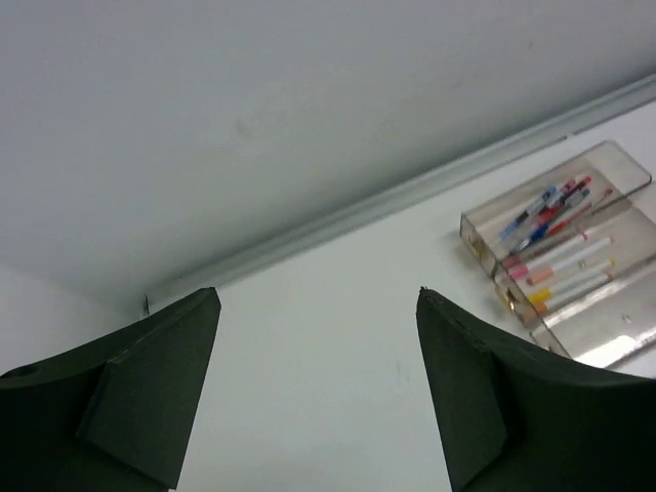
(1) If I'm looking through this camera, how far away is point (256, 50) in cm? Tell me briefly.
Solution: From where the picture was taken, point (256, 50) is about 41.6 cm away.
(2) If I'm looking through this camera, how far away is point (451, 144) in cm? Tell me briefly.
Solution: From where the picture was taken, point (451, 144) is about 65.3 cm away.
(3) If I'm looking through this camera, how far away is point (336, 209) in cm? Tell me briefly.
Solution: From where the picture was taken, point (336, 209) is about 68.8 cm away.
(4) If I'm looking through this camera, how far away is point (324, 460) in cm? Tell me briefly.
Solution: From where the picture was taken, point (324, 460) is about 50.4 cm away.
(5) If I'm looking through this camera, how far away is point (562, 230) in cm? Tell me briefly.
Solution: From where the picture was taken, point (562, 230) is about 54.5 cm away.
(6) If I'm looking through this camera, how far away is point (340, 350) in cm? Tell me briefly.
Solution: From where the picture was taken, point (340, 350) is about 55.8 cm away.
(7) Need depth of point (568, 104) from the camera. In cm, please. Tell me briefly.
Solution: The range from the camera to point (568, 104) is 65.7 cm.
(8) How long would a straight line from point (324, 460) to point (336, 209) be in cm? Tell me briefly.
Solution: A string stretched from point (324, 460) to point (336, 209) would measure 38.1 cm.
